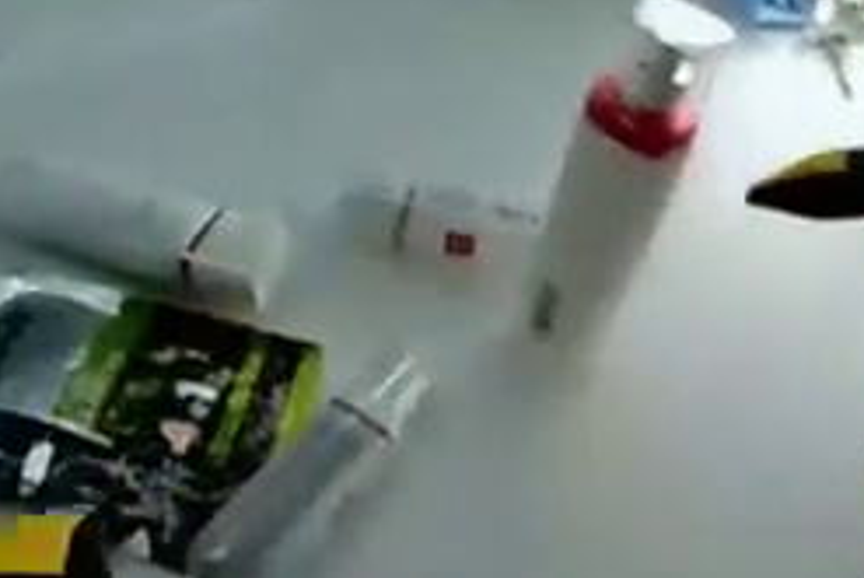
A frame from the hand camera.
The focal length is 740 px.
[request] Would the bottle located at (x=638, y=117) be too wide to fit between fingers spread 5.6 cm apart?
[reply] no
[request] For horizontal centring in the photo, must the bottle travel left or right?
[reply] left
